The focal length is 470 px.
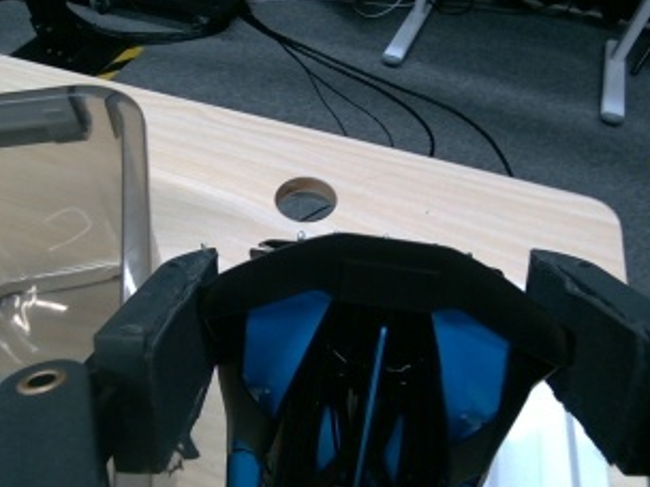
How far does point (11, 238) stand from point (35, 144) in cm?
7.9

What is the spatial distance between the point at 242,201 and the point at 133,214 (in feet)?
0.60

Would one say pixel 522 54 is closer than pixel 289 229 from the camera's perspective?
No

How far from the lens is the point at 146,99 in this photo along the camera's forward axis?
0.45 meters

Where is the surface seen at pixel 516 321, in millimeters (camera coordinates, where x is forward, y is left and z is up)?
(76, -32, -13)

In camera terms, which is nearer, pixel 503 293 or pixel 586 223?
pixel 503 293

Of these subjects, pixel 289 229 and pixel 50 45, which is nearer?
pixel 289 229

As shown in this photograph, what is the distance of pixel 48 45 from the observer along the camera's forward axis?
4.950 feet

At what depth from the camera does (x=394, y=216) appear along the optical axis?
36.8cm

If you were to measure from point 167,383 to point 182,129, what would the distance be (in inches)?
15.32

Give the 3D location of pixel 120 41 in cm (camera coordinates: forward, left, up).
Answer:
(161.1, 70.5, 69.8)

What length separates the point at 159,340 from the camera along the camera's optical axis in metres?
0.07

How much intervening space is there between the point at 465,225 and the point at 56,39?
1626 mm

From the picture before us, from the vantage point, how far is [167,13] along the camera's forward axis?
1661 millimetres

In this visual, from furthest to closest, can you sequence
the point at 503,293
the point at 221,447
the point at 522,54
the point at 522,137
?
1. the point at 522,54
2. the point at 522,137
3. the point at 221,447
4. the point at 503,293

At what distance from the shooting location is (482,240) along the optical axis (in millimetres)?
358

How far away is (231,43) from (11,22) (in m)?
0.77

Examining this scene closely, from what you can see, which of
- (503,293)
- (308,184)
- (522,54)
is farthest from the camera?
(522,54)

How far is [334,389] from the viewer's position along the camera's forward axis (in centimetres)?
8.9

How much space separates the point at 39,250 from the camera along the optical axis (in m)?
0.31

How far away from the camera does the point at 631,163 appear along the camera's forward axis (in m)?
1.37

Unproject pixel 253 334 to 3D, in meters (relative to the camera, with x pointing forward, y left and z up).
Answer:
(0.085, 0.013, -0.017)

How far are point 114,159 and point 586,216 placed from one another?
354mm
